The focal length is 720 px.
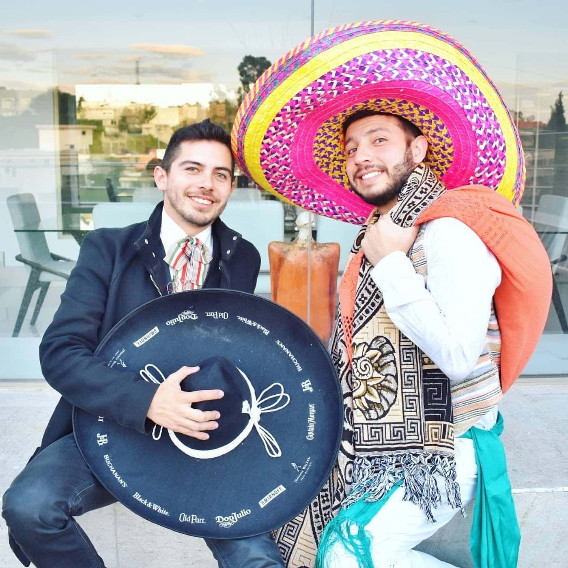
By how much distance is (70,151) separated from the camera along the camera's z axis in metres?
3.70

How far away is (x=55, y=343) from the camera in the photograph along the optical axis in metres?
1.78

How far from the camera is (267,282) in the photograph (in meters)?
3.50

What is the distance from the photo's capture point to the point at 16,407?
3119mm

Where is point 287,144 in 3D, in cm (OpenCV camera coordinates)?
(1, -40, 208)

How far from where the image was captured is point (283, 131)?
2.03 meters

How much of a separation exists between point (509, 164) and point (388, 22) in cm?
52

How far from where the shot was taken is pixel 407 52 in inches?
69.3

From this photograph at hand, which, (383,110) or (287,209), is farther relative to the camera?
(287,209)

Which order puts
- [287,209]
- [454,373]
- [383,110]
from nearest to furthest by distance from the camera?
[454,373] → [383,110] → [287,209]

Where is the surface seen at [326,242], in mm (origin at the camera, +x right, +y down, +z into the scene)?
(209, -201, 3508)

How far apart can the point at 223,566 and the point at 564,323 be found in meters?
2.75

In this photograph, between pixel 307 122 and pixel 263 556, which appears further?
pixel 307 122

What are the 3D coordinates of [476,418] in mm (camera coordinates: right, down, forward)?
(466, 326, 1741)

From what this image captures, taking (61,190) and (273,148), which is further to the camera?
(61,190)

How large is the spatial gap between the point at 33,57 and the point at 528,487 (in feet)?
9.82

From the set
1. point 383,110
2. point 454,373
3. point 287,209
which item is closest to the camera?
point 454,373

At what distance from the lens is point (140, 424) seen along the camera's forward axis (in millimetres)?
1610

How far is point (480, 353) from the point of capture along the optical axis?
5.56 ft

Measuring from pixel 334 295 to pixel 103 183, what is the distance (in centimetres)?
136

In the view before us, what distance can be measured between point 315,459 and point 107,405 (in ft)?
1.62

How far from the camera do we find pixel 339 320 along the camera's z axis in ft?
6.33

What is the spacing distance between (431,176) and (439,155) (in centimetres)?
16
